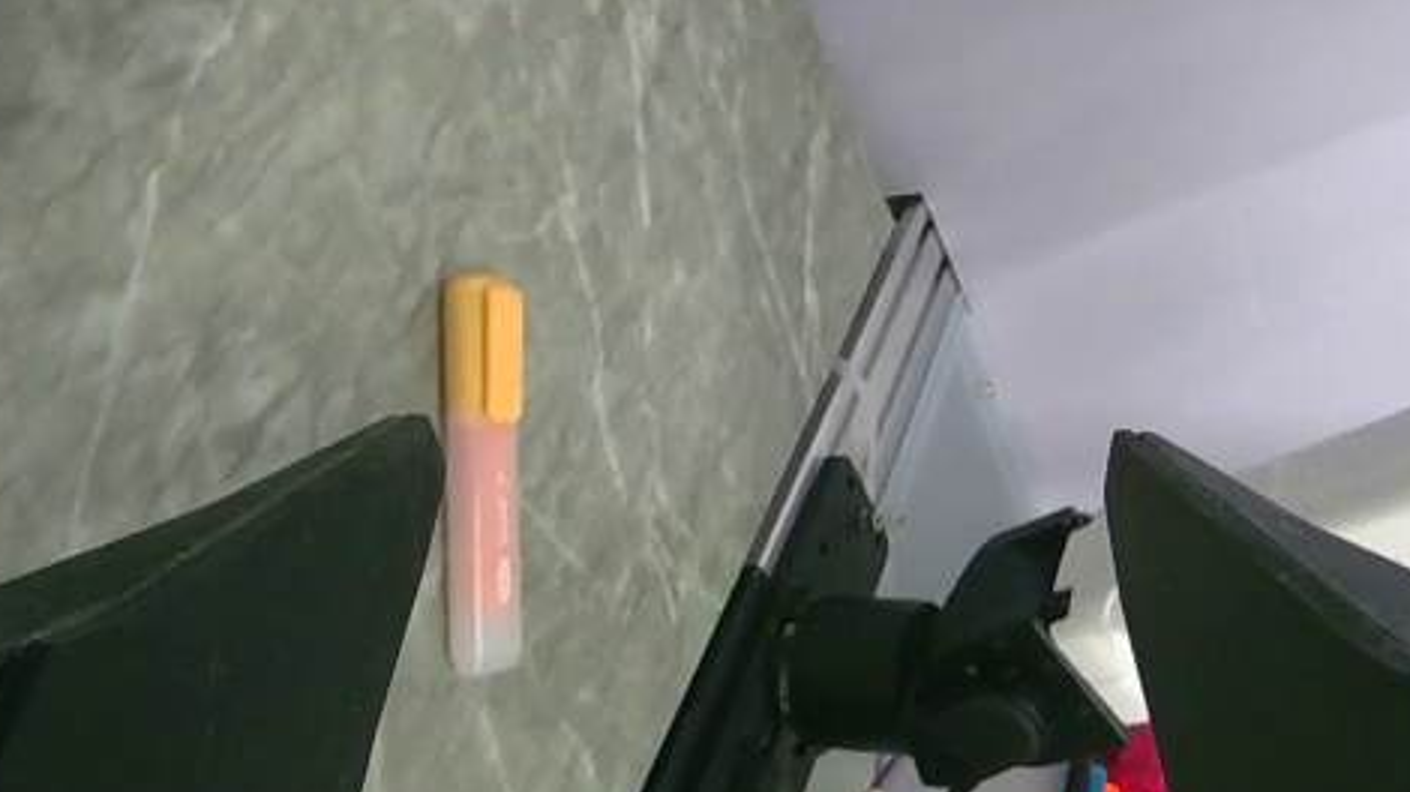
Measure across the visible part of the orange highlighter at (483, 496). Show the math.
True size: about 11.7 cm
Endpoints: (483, 277), (483, 673)
Size in the image = 673 - 277 = 396 px
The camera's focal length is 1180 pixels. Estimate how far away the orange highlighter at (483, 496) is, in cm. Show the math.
Depth = focal length * true size / size in the image = 1180 * 11.7 / 396 = 34.9 cm
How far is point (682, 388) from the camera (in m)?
0.464
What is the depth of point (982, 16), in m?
0.601
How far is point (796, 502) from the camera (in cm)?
52.9
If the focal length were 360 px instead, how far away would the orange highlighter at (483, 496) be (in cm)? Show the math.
Depth = focal length * true size / size in the image = 360 * 11.7 / 396 = 10.6 cm
